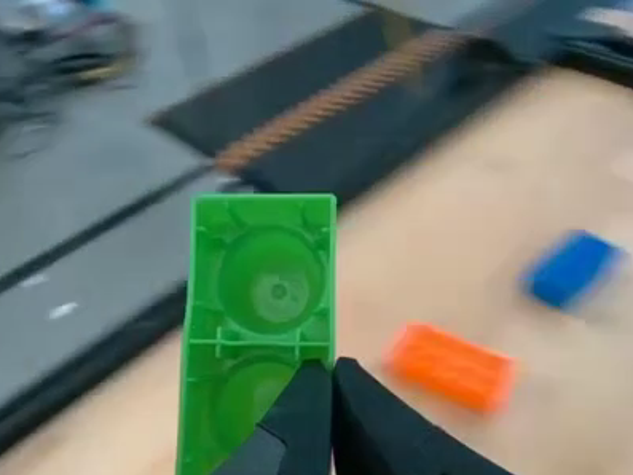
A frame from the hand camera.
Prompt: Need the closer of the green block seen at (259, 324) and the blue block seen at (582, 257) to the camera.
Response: the green block

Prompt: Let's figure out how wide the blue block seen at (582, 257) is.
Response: 3.6cm

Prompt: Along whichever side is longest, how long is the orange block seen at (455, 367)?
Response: 6.9cm

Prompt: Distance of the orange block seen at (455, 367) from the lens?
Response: 30.7cm

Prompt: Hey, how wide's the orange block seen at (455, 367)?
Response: 3.5cm

